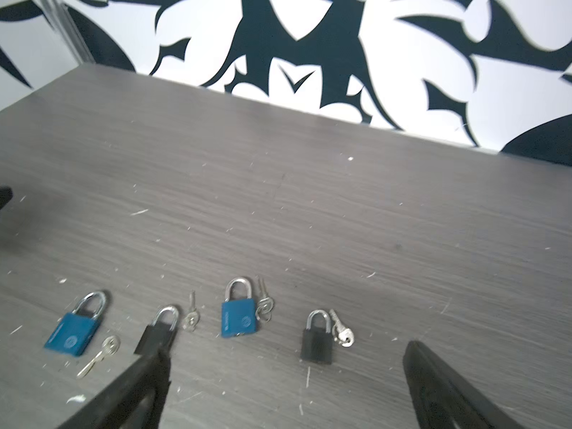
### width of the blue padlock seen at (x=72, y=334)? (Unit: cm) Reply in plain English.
The physical width of the blue padlock seen at (x=72, y=334) comes out to 3.9 cm.

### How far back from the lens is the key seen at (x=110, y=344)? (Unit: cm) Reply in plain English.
The distance from the camera to the key seen at (x=110, y=344) is 26.3 cm.

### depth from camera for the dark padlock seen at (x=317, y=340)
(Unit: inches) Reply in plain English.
The camera is separated from the dark padlock seen at (x=317, y=340) by 10.2 in.

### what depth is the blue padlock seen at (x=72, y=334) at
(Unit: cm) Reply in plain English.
In this image, the depth of the blue padlock seen at (x=72, y=334) is roughly 25.6 cm.

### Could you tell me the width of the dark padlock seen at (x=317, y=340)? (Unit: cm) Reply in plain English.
The dark padlock seen at (x=317, y=340) is roughly 3.3 cm across.

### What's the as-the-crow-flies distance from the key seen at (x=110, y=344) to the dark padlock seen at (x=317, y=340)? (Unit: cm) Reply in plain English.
Going straight from the key seen at (x=110, y=344) to the dark padlock seen at (x=317, y=340) covers 22.6 cm.

